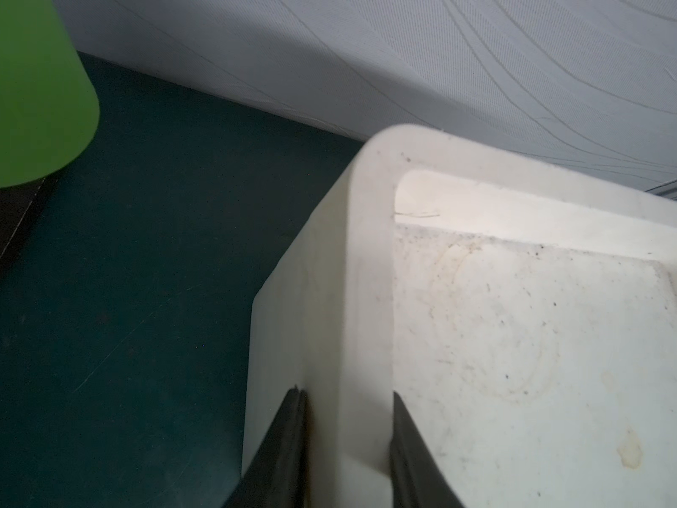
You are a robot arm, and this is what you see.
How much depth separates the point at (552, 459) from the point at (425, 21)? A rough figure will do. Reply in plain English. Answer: Depth difference is 16 centimetres.
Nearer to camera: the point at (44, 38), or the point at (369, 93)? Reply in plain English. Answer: The point at (44, 38).
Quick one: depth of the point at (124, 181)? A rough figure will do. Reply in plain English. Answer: 30 centimetres or so.
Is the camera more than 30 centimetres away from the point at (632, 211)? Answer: no
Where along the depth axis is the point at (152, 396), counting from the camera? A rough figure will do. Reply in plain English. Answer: 27 centimetres, roughly.
